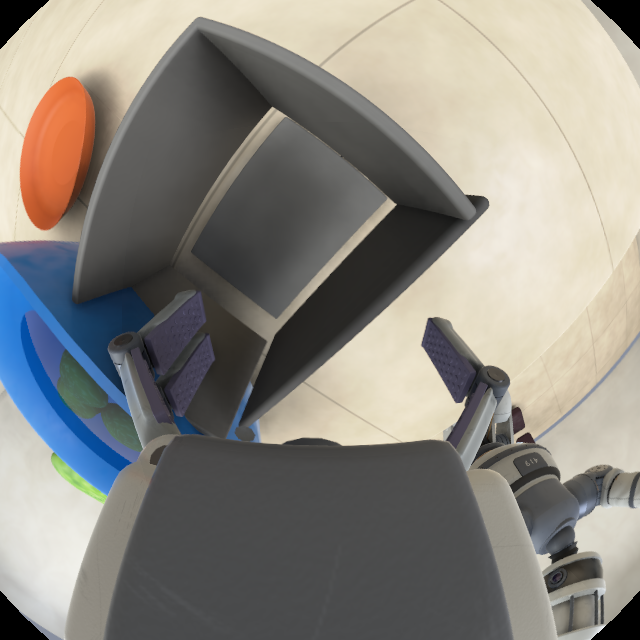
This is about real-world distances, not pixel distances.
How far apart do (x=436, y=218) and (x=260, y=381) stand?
141mm

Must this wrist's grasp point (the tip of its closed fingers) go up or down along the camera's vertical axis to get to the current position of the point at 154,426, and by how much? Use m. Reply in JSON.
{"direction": "down", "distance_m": 0.022}

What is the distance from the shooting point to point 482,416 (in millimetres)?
69

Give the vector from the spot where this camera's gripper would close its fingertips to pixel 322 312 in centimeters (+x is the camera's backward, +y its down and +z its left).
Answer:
(-1.4, -0.9, -0.4)

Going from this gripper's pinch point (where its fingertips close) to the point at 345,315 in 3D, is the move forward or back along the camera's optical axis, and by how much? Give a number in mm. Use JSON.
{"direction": "back", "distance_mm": 21}

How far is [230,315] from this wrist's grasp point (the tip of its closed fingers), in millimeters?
126

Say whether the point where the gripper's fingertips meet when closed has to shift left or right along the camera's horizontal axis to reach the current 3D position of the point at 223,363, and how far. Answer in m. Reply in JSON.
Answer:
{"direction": "left", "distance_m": 0.072}

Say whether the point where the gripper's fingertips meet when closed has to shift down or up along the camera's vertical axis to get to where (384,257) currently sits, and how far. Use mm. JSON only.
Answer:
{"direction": "up", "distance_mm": 36}

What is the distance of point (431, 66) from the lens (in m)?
0.146

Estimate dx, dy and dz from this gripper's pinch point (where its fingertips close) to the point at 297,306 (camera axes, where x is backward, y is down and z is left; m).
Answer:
(-0.157, -0.020, 0.024)

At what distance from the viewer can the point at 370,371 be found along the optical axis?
327mm

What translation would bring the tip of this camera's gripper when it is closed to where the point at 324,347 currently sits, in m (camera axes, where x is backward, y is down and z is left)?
(0.024, 0.007, -0.004)

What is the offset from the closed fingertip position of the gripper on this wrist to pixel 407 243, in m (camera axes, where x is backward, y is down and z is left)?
(0.028, -0.039, -0.041)

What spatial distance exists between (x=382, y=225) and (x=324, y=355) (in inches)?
4.26

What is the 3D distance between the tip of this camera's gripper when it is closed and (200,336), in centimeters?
6.4

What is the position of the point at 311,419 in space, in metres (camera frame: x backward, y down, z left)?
(-0.382, 0.159, 0.014)

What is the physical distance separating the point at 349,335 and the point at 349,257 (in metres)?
0.098

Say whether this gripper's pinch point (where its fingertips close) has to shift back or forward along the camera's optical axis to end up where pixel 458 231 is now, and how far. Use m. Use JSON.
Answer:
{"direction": "back", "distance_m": 0.054}

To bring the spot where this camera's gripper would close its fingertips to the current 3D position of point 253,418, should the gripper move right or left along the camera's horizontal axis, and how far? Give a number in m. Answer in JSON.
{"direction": "left", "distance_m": 0.036}

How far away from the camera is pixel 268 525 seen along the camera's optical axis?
14 mm
